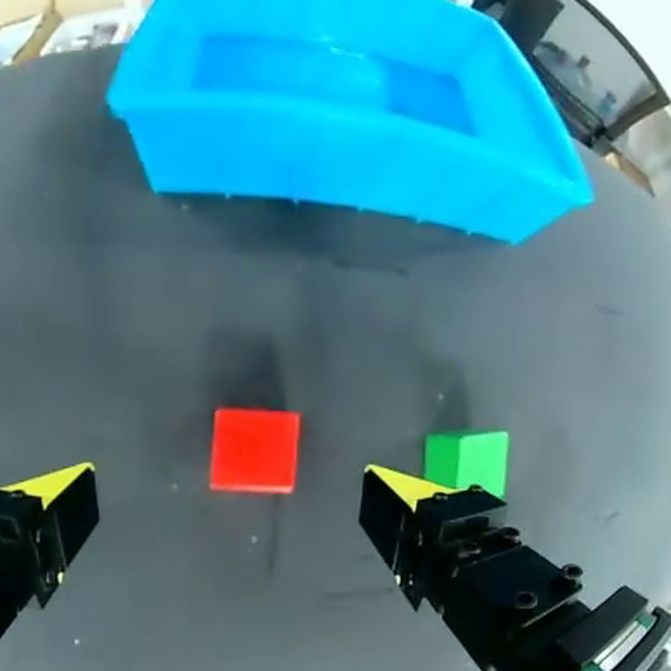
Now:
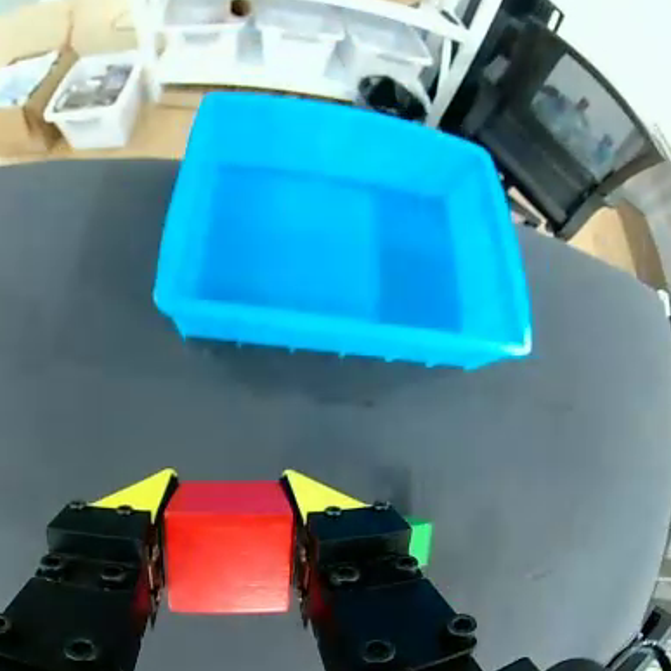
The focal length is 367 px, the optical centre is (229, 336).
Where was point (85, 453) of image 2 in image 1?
[33, 349]
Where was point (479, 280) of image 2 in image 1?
[509, 141]
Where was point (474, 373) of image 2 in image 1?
[518, 252]
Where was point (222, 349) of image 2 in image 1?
[208, 205]
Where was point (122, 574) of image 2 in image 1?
on the gripper
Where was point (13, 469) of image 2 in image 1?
out of view
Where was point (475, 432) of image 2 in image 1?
[530, 322]
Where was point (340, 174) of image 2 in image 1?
[338, 43]
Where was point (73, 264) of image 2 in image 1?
[35, 142]
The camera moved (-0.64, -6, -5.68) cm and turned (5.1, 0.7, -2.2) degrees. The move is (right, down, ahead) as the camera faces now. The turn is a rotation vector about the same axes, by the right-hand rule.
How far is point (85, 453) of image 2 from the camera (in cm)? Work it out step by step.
Same point in image 1: (33, 349)
Lens distortion: too large to triangulate
Estimated depth ~ 22.1 cm
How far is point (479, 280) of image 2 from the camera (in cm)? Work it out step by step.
Same point in image 1: (509, 141)
Lens distortion: too large to triangulate
Estimated depth ~ 22.5 cm
